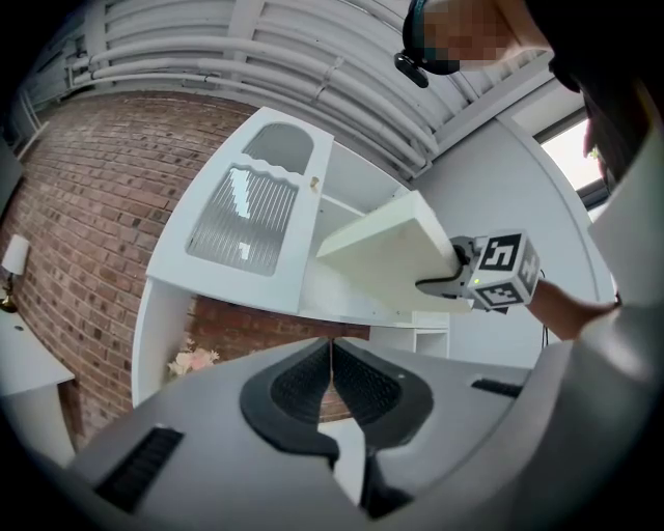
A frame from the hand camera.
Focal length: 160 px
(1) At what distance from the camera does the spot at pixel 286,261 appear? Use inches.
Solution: roughly 12.2 inches
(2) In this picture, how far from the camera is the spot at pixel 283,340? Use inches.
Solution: roughly 21.7 inches
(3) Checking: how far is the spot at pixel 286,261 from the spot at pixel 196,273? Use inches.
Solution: roughly 6.8 inches
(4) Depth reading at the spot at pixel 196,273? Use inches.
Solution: roughly 9.0 inches
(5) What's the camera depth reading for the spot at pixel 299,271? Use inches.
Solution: roughly 12.5 inches
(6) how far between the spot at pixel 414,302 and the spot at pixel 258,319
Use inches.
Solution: roughly 20.5 inches
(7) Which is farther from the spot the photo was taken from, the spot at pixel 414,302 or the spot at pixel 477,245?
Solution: the spot at pixel 414,302
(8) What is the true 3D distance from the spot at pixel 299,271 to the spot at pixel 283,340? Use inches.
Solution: roughly 15.1 inches
